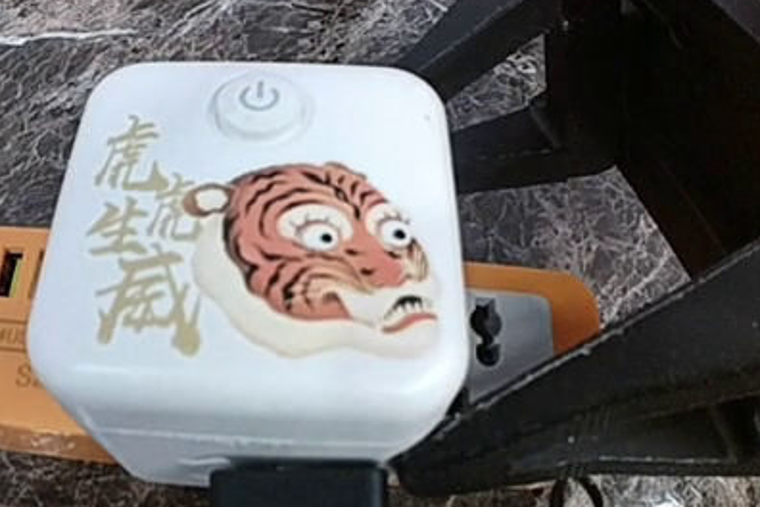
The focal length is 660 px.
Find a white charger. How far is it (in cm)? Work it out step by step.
Location: (250, 298)
Edge pixels: (39, 273), (463, 273)
Size in pixels = 463 - 39 = 424 px
True size ≈ 5.5 cm
Distance from the camera = focal length * true size / size in pixels = 660 * 5.5 / 424 = 8.6 cm
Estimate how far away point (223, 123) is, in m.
0.090
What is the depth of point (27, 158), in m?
0.194
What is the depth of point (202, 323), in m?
0.078
